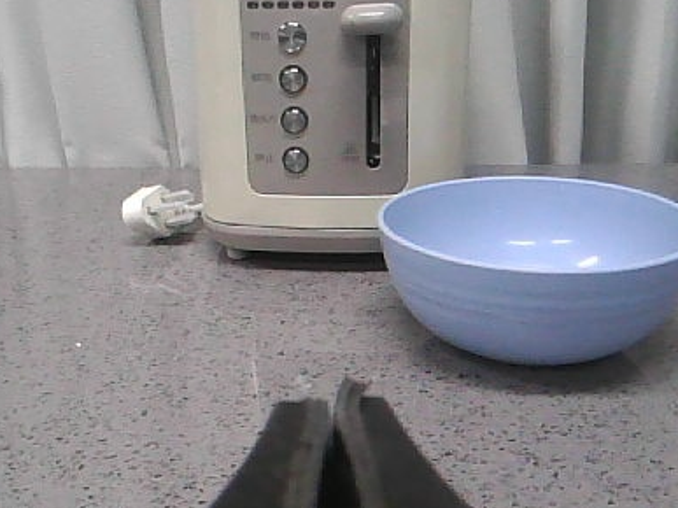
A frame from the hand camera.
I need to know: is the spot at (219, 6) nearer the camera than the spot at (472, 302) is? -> no
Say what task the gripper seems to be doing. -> Possibly approaching items on a counter
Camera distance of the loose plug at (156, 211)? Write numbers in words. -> four hundred ninety-six millimetres
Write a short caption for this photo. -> Toaster and blue bowl on a speckled counter
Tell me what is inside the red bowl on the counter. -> The bowl is light blue, not red, and no contents are visible in it.
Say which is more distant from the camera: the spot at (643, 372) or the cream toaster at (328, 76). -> the cream toaster at (328, 76)
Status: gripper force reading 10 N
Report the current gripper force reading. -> The gripper force reading is 10 N.
